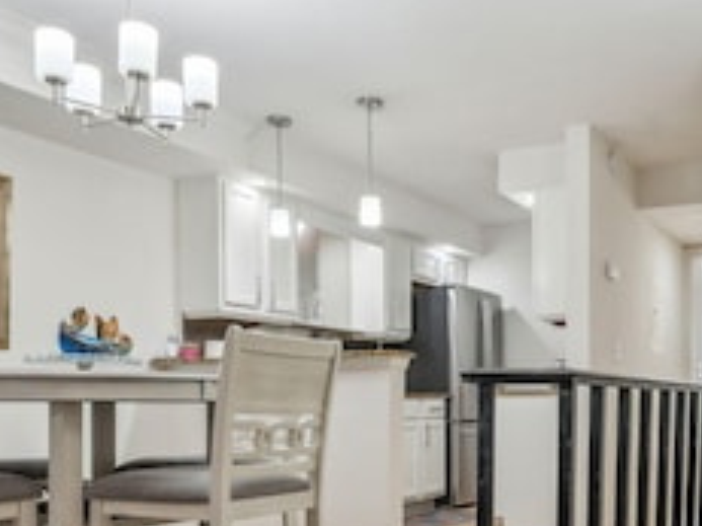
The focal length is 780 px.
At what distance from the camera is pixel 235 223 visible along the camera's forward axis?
484 cm

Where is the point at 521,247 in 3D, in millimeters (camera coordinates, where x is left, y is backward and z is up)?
(-1540, -6880, 109)

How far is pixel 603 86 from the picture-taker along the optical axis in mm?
3924

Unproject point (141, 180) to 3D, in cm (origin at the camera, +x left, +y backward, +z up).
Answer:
(108, -478, 39)

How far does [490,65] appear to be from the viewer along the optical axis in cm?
381

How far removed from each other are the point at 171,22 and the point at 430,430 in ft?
10.9

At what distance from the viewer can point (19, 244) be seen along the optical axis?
13.7ft

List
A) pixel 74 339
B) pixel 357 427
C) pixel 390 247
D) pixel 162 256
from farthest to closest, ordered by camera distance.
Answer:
1. pixel 390 247
2. pixel 162 256
3. pixel 357 427
4. pixel 74 339

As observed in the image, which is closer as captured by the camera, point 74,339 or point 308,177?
point 74,339

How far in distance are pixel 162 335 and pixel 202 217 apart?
0.70 metres

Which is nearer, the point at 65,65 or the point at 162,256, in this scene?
the point at 65,65

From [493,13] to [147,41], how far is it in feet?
4.46

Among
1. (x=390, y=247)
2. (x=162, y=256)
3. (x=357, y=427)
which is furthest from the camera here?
(x=390, y=247)

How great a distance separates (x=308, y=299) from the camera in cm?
534

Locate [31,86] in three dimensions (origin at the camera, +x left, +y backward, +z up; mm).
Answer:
(1248, -3774, 665)

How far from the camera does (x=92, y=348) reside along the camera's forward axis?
2.74m

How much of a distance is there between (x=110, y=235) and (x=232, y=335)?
9.52ft

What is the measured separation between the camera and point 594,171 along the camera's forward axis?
14.4 ft

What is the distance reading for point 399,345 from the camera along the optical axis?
638 cm

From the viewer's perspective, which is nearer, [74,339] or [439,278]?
[74,339]

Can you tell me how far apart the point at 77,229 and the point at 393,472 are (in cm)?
205

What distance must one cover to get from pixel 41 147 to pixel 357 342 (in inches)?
104

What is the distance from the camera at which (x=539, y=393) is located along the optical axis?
4602 millimetres
